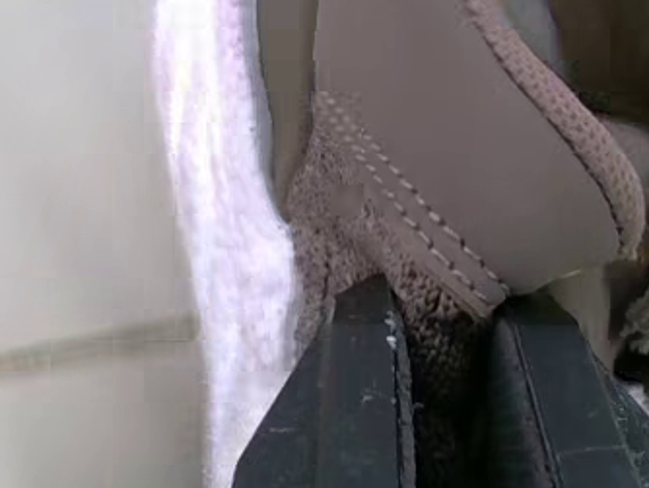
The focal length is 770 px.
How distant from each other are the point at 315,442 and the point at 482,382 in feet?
0.084

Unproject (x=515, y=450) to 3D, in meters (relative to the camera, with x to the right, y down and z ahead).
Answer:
(0.018, 0.019, 0.070)

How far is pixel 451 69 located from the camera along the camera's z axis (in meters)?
0.084

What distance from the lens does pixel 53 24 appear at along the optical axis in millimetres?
197

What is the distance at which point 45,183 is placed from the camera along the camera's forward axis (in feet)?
0.583

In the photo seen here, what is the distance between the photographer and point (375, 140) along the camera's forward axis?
0.090 meters

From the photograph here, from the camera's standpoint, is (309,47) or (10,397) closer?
(309,47)

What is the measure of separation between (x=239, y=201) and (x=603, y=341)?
5.6cm

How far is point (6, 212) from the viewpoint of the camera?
0.172m

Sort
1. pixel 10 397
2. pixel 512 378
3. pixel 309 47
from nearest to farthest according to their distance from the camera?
pixel 512 378 → pixel 309 47 → pixel 10 397

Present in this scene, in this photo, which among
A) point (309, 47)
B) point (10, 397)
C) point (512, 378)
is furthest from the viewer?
point (10, 397)

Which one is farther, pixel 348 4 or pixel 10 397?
pixel 10 397

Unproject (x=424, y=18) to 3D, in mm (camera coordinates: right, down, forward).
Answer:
(12, -26, 87)

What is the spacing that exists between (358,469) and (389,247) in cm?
3.1

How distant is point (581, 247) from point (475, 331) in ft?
0.048

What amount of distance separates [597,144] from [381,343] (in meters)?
0.030

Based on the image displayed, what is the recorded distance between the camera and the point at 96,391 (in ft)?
0.523

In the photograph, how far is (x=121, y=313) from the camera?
0.553 feet

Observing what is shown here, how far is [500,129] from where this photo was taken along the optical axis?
8.0 centimetres

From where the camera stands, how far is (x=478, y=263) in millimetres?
83

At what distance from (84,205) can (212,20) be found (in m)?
0.072

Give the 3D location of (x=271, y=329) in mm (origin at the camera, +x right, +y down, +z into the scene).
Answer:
(-7, 12, 109)

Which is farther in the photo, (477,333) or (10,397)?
(10,397)
